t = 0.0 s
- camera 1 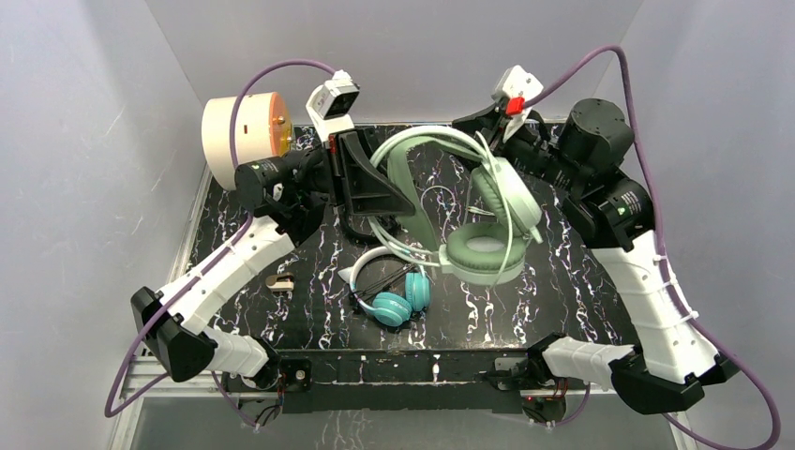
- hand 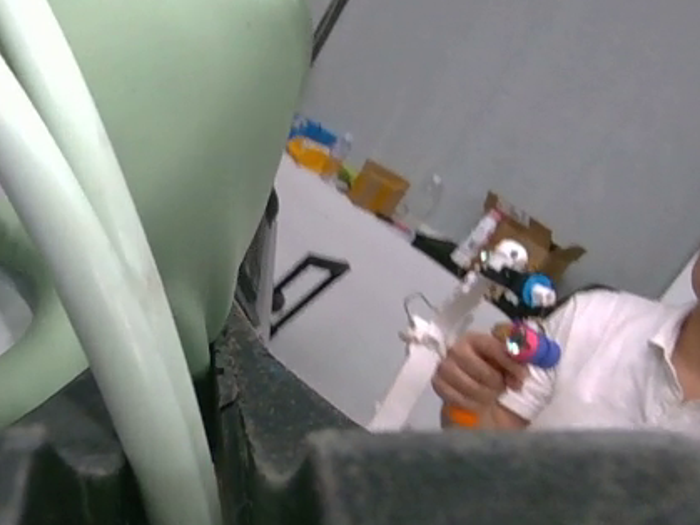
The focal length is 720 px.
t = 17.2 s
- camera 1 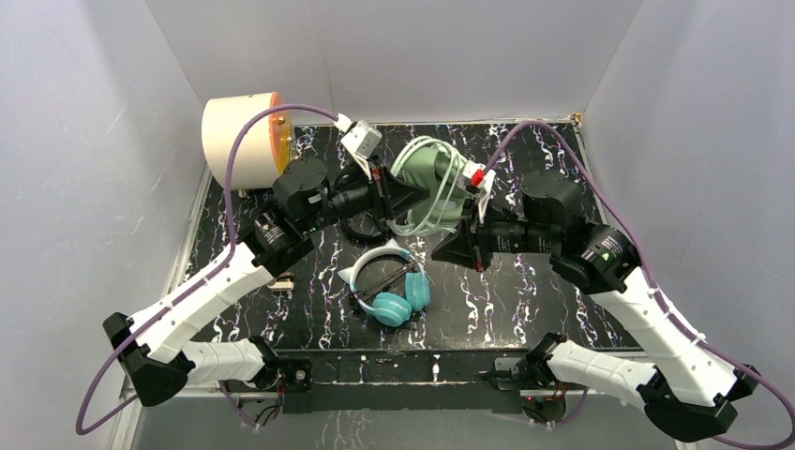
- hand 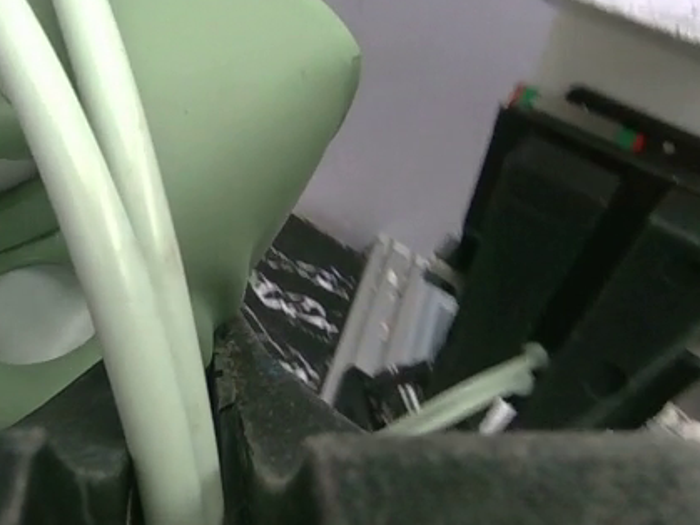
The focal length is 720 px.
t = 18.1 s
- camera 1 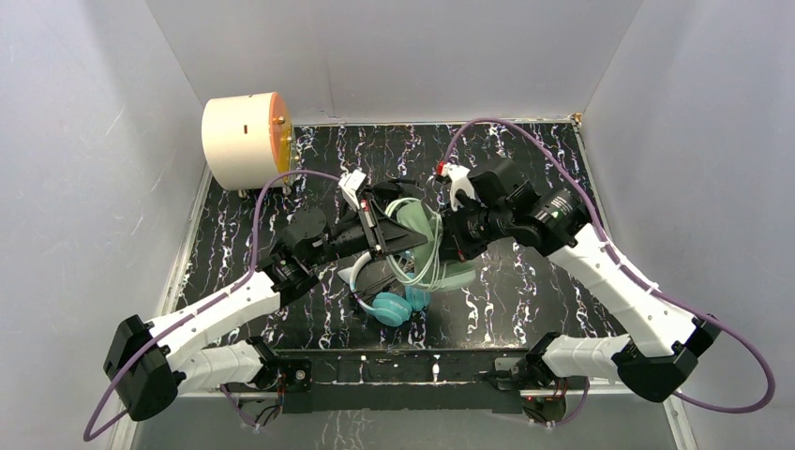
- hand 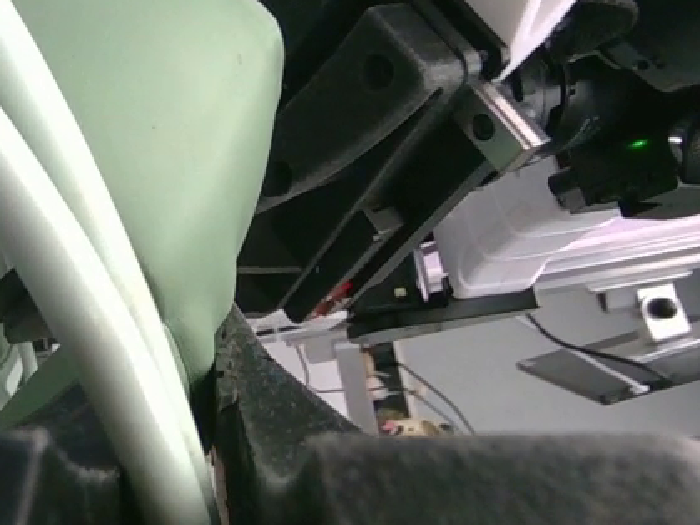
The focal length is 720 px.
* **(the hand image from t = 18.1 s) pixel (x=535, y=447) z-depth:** 0.04 m.
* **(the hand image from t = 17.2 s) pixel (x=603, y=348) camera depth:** 0.18 m.
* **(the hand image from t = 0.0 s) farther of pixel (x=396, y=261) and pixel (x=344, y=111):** Pixel (x=344, y=111).
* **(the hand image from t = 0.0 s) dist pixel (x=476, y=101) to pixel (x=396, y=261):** 0.70 m.
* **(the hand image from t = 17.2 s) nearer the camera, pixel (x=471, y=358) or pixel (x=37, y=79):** Pixel (x=37, y=79).
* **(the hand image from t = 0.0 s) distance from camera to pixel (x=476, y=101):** 2.63 m.
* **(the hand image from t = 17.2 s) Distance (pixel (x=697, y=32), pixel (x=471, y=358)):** 0.10 m.
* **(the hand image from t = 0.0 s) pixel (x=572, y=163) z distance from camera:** 2.44 m.
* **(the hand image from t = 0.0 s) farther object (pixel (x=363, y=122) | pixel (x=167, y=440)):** Pixel (x=363, y=122).
